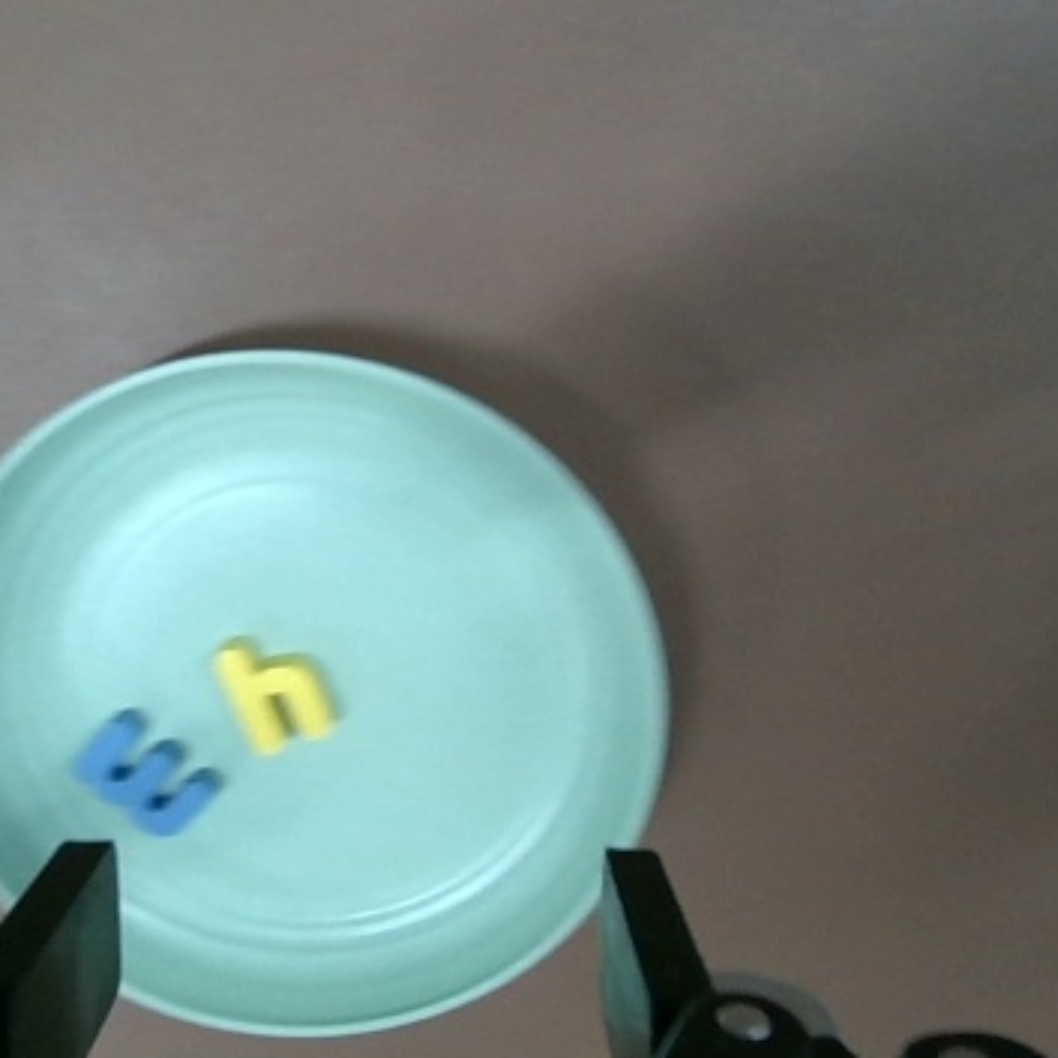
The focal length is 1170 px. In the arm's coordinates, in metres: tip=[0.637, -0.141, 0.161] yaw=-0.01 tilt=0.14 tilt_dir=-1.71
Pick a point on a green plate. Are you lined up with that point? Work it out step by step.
Green plate: at (454, 511)
Going straight down, the gripper lands at: (404, 584)
Gap right in the image ≈ 0.014 m
Gap up in the image ≈ 0.021 m
Image right, in the arm's axes = (cos(yaw), sin(yaw)) = (cos(-0.01), sin(-0.01)) = (1.000, -0.010)
Image up, in the arm's axes = (-sin(yaw), cos(yaw)) = (0.010, 1.000)
Move = gap right × image right + gap up × image up = 0.014 × (1.000, -0.010) + 0.021 × (0.010, 1.000) = (0.014, 0.021) m
New position = tip + move = (0.637, -0.141) + (0.014, 0.021) = (0.651, -0.120) m
Length of the move = √(0.014² + 0.021²) = 0.025 m
Lined up (within 0.02 m)? 0.025 ≥ 0.02, so no
